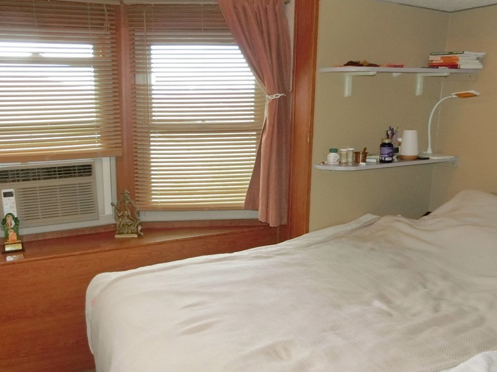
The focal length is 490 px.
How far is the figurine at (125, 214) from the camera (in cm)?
253.1
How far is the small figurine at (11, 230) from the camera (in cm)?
232.0
